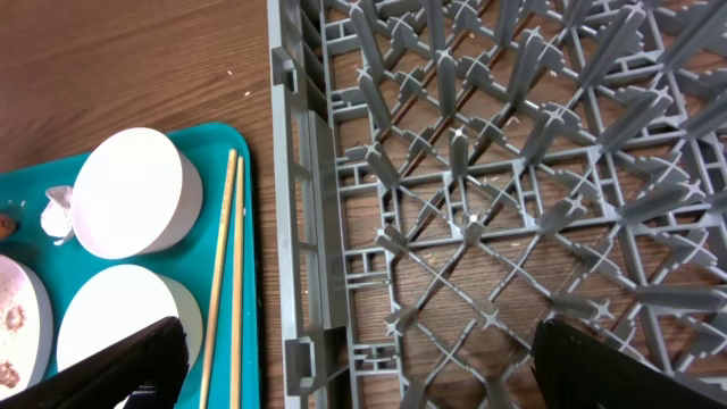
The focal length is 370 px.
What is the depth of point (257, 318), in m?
0.304
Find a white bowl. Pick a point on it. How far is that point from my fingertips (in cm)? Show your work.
Where the fingertips would meet: at (359, 338), depth ≈ 9.5 cm
White bowl: at (138, 188), depth ≈ 35.8 cm
Ahead = object depth - fingertip depth = 35.8 - 9.5 = 26.3 cm
Right of the fingertips ≈ -21.7 cm
Down from the fingertips ≈ -4.9 cm
Distance = √(ahead² + right² + down²) = √(26.3² + (-21.7)² + (-4.9)²) = 34.4 cm
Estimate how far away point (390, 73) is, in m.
0.320
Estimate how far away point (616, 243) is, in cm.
25.5
